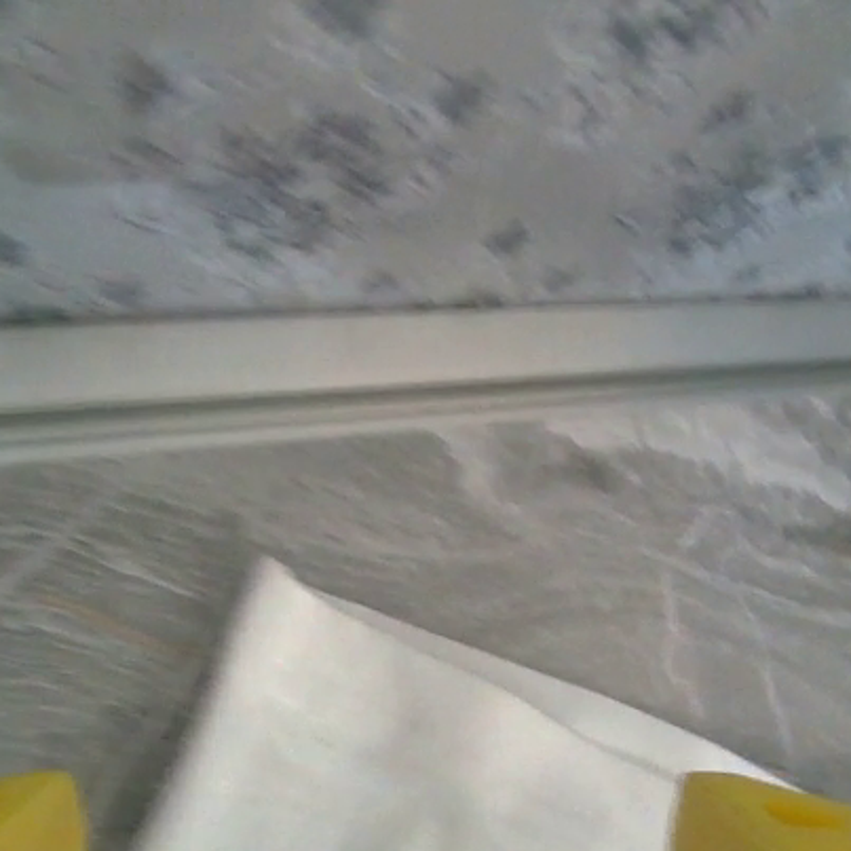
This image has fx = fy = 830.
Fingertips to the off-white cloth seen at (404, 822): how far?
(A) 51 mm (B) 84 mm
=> (B)
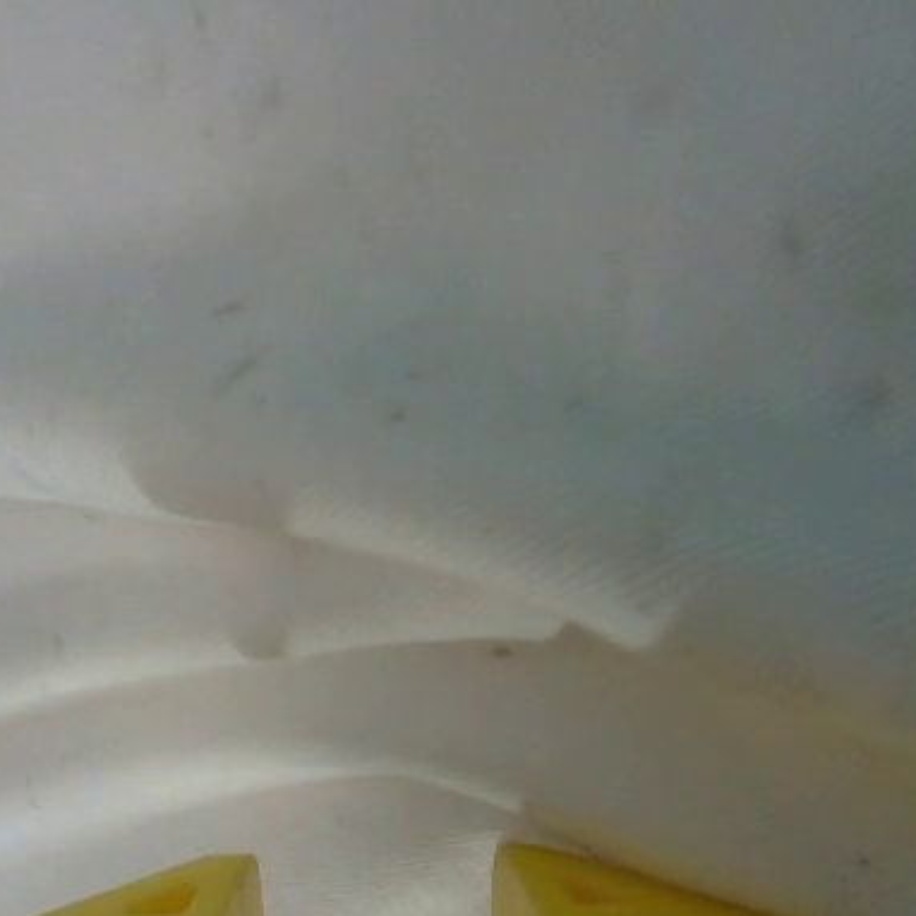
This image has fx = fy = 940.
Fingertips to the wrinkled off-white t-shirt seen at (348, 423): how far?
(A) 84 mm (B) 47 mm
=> (B)
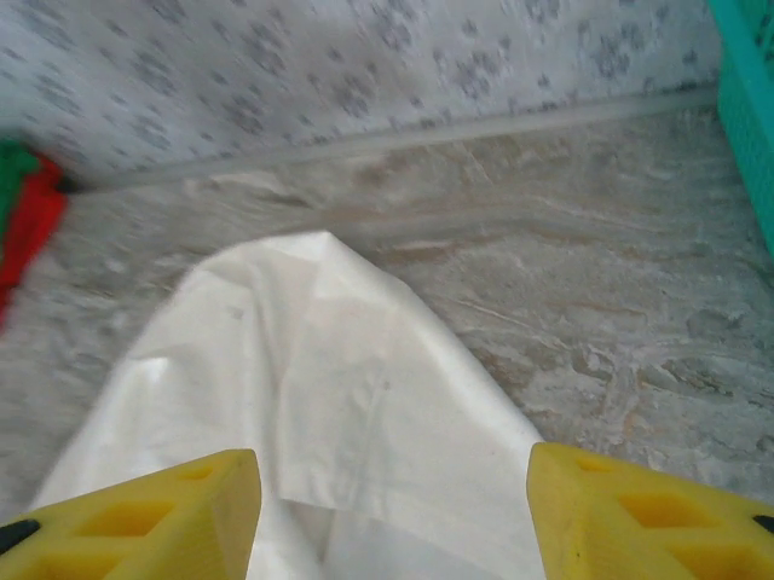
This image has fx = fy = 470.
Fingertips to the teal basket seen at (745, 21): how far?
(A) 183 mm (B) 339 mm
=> (B)
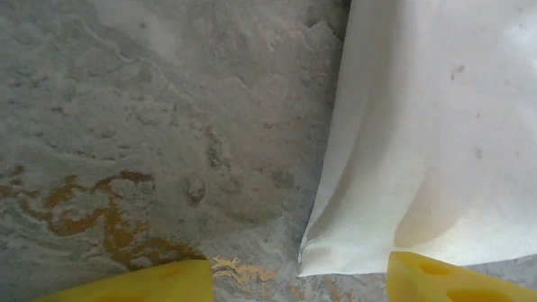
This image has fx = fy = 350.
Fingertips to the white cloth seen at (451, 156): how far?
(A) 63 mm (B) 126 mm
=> (A)
